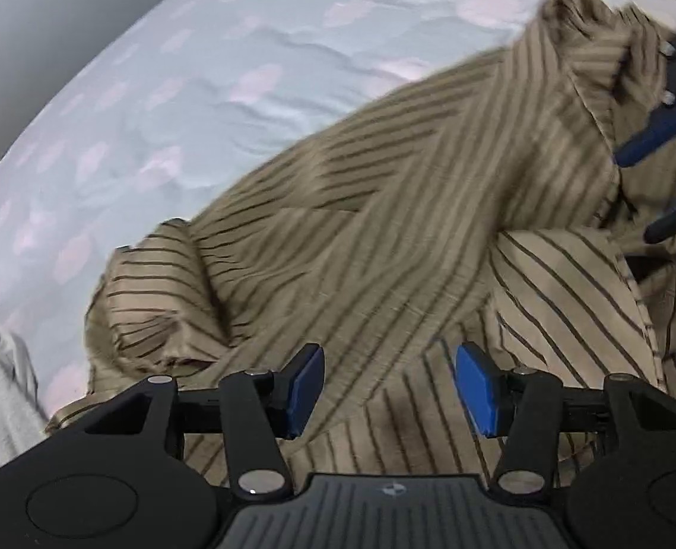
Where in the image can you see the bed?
[271, 17]

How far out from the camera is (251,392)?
8.7 centimetres

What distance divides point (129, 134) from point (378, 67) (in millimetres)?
300

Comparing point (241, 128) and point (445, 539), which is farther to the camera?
point (241, 128)

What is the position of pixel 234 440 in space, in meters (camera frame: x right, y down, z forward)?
(-0.018, 0.028, 0.070)

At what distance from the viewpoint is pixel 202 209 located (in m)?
0.36

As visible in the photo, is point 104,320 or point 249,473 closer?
point 249,473

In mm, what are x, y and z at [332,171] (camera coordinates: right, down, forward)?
(-5, -68, 290)

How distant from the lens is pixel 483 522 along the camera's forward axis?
0.05 m

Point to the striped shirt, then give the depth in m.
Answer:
[390, 206], 0.257 m

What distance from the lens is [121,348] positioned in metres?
0.30

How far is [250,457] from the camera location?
6.5cm

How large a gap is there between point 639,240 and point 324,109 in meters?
0.28

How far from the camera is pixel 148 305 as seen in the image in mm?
271

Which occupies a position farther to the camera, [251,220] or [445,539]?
[251,220]

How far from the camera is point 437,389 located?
0.20m

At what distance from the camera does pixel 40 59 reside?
0.90 meters

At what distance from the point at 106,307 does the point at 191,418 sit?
0.27 m

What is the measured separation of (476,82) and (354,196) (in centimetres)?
12.7
